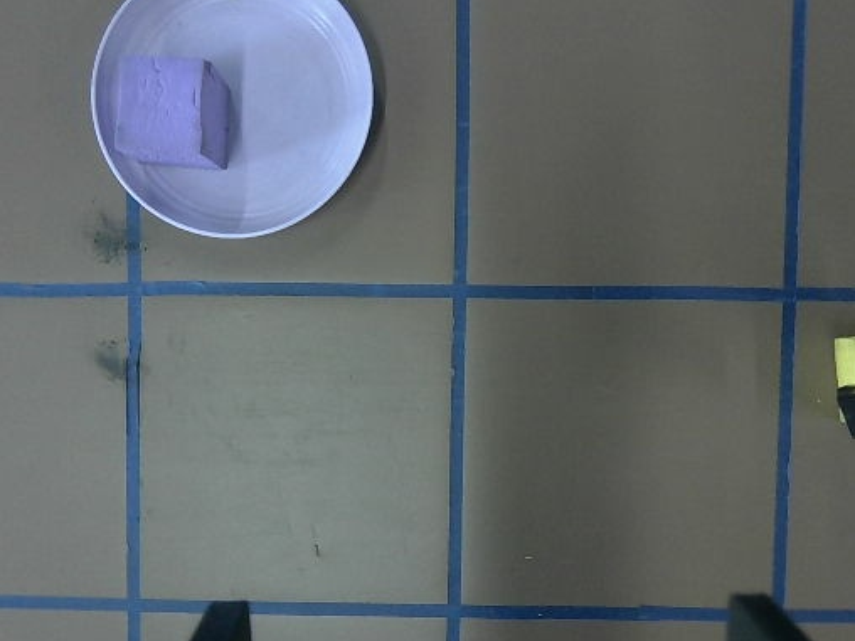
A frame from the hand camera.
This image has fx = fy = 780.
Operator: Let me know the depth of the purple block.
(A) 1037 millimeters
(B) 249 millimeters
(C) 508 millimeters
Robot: C
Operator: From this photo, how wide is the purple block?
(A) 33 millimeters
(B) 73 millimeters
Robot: B
